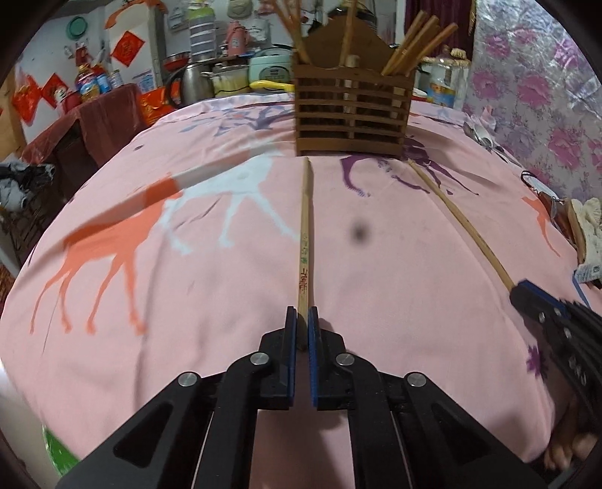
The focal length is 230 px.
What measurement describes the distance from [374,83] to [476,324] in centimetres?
25.8

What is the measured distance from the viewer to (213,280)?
144mm

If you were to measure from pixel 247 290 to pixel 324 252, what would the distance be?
2.30 inches

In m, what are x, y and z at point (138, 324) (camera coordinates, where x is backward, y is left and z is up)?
(-0.119, 0.107, -0.045)

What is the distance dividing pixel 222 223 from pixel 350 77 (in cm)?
20.9

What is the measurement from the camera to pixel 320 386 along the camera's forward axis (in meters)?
0.07

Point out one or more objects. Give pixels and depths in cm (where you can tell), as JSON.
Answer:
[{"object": "slatted wooden utensil holder", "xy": [352, 113], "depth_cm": 23.1}, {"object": "side table", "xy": [102, 109]}]

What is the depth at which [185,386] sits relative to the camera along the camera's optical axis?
62 millimetres

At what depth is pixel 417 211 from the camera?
0.19m

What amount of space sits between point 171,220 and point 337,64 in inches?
9.62

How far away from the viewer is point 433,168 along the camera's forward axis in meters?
0.26

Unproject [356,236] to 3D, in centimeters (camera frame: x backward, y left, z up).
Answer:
(-17.2, -4.1, 1.5)

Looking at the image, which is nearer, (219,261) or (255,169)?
(219,261)

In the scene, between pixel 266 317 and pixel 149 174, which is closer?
pixel 266 317

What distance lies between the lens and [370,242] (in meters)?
0.17

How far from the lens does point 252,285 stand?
0.466 feet

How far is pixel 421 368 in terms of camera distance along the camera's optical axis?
0.10 metres

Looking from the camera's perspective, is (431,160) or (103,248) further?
(431,160)
